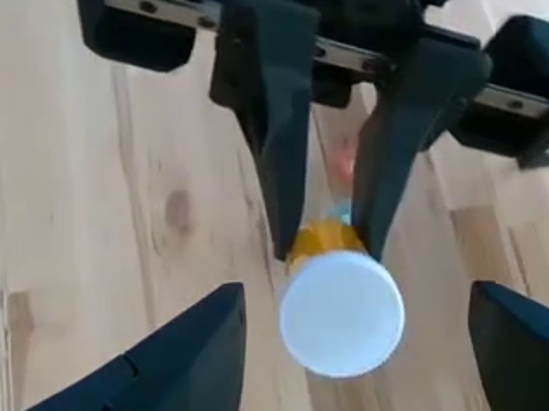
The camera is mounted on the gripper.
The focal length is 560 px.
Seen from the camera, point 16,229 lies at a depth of 369 millimetres.
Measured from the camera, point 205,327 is 84 millimetres away.
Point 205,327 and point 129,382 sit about 18 millimetres from each other.
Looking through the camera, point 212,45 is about 433 millimetres away.
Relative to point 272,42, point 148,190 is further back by 217 millimetres.
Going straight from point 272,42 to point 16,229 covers 265 millimetres.
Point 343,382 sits 363 millimetres from the camera.
